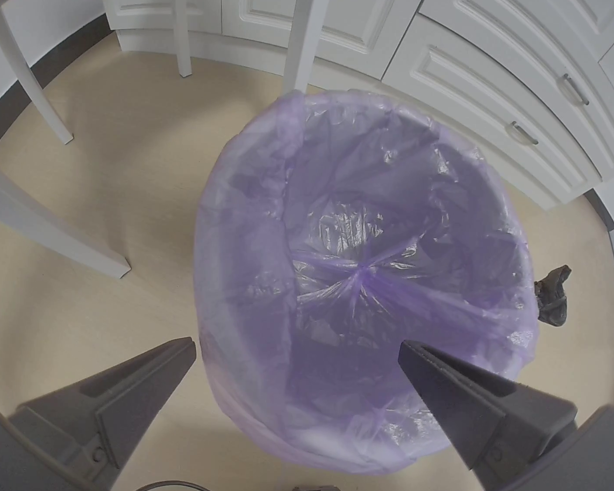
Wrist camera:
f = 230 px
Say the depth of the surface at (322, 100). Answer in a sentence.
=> The camera is 13.5 centimeters from the surface at (322, 100).
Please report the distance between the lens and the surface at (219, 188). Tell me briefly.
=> Depth: 10.2 centimeters.
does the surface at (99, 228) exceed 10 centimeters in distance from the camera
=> Yep.
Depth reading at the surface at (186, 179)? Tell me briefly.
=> About 35.2 centimeters.
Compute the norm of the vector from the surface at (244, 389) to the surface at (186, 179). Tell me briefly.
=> Roughly 37.3 centimeters.
